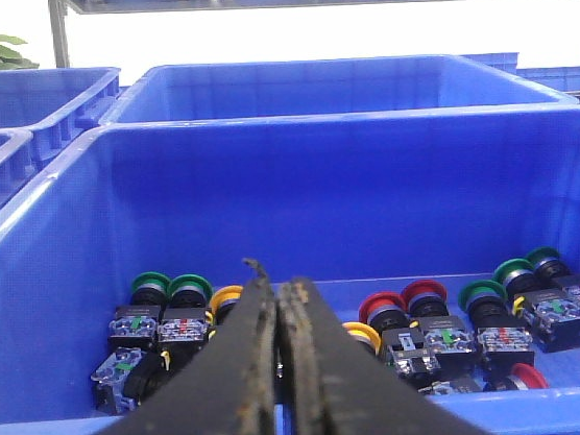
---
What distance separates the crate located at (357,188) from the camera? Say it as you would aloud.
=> Forty-five centimetres
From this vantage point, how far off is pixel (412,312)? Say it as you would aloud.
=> Forty-one centimetres
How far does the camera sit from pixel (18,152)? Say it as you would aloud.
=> Thirty-eight centimetres
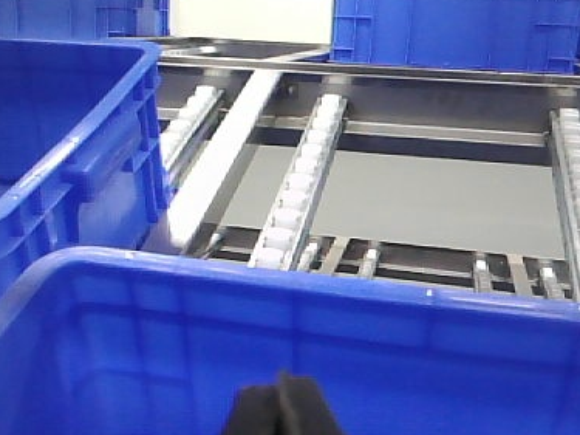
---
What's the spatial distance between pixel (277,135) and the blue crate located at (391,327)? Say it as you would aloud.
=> Sixty-eight centimetres
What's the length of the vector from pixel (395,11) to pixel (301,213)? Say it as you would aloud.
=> Seventy-five centimetres
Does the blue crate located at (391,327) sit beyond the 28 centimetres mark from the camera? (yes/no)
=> Yes
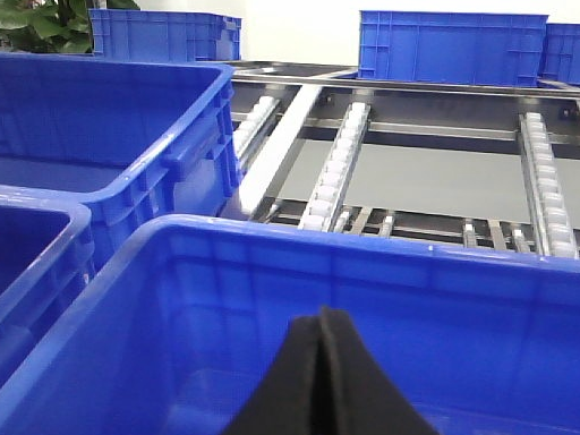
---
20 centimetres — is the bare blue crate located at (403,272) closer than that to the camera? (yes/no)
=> No
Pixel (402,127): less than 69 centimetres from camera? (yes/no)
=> No
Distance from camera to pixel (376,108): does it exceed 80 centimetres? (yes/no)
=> Yes
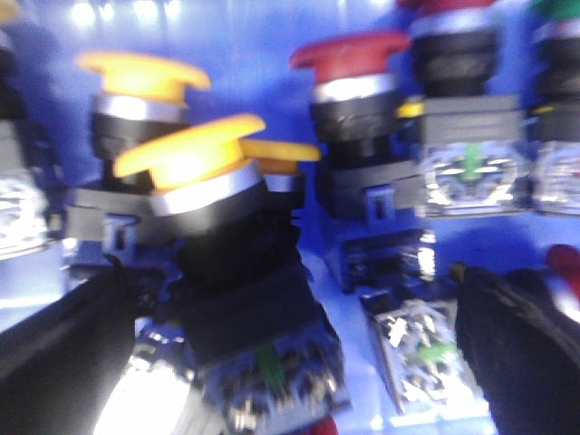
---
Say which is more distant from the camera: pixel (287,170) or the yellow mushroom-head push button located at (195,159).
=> Pixel (287,170)
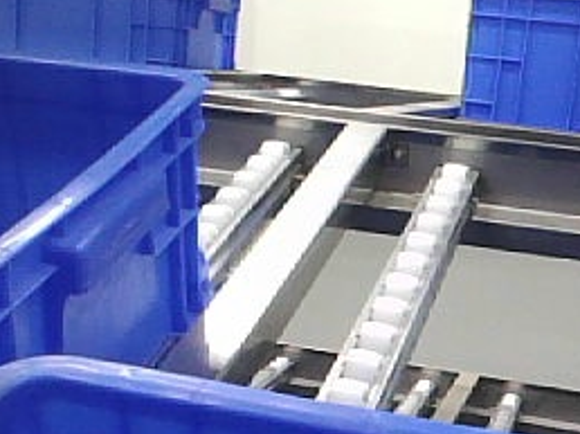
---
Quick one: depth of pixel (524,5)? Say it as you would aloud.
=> One hundred forty centimetres
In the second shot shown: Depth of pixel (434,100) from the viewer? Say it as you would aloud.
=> One hundred five centimetres
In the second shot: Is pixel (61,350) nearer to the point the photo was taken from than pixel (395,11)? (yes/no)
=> Yes
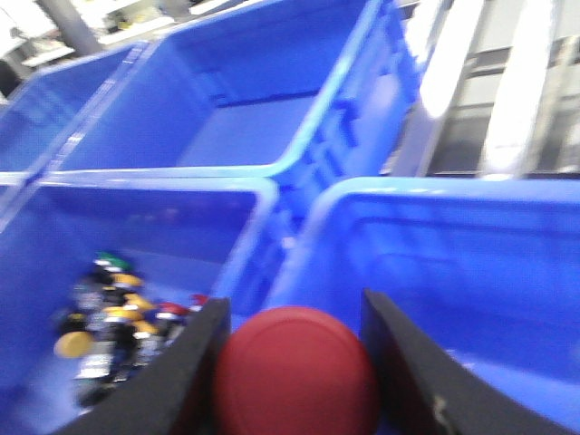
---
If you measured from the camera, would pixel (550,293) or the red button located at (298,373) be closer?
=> The red button located at (298,373)
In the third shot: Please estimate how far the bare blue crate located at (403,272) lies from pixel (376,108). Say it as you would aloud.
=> Seventy centimetres
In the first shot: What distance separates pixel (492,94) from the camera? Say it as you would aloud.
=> Fifty-eight centimetres
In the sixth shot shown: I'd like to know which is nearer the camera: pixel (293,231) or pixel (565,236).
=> Pixel (565,236)
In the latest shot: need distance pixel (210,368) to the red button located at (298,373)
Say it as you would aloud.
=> Two centimetres
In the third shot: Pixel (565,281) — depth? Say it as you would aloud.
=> Thirty-six centimetres
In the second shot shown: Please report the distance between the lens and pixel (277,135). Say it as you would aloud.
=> One hundred six centimetres
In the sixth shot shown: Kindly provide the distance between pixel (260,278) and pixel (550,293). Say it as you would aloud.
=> Twenty-one centimetres
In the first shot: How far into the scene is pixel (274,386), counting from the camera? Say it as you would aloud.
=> Ten centimetres
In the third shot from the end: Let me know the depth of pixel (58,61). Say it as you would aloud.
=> Fifteen centimetres
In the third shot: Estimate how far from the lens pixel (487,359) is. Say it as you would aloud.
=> Forty-two centimetres
